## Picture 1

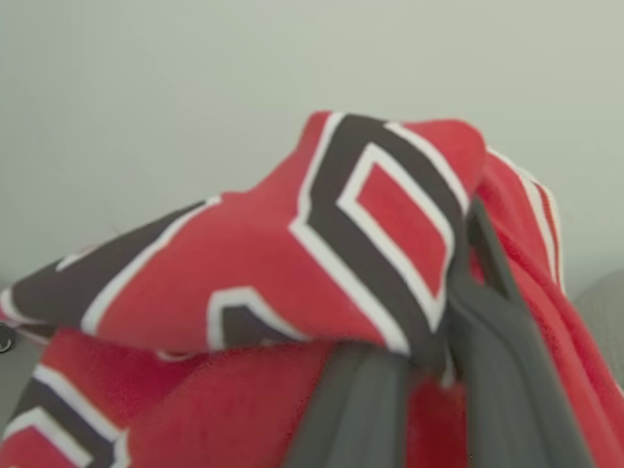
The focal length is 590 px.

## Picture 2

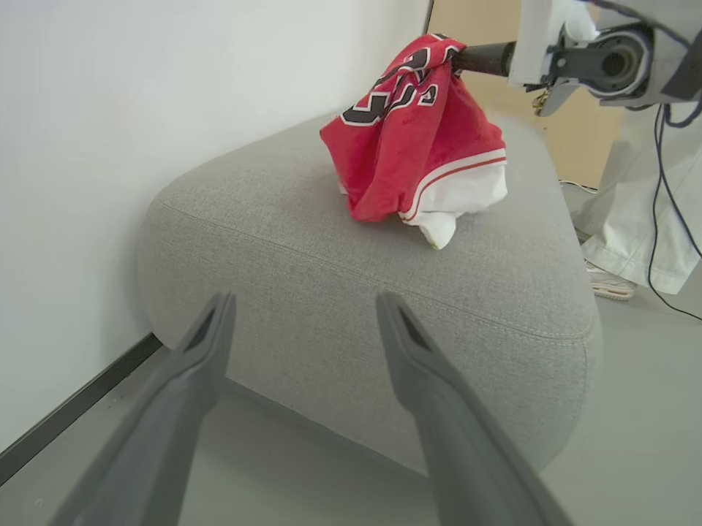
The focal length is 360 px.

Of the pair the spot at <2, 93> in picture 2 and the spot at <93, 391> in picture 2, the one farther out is the spot at <93, 391> in picture 2.
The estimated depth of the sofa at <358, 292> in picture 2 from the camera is 0.359 m.
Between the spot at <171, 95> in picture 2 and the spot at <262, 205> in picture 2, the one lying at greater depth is the spot at <171, 95> in picture 2.
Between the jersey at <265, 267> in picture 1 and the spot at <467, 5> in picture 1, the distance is 0.473 m.
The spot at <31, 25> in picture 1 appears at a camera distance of 0.667 m.
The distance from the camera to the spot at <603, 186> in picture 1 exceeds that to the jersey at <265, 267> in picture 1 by 0.440 m.
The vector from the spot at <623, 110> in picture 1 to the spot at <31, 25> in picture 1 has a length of 0.613 m.
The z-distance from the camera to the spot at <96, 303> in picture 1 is 0.092 m.
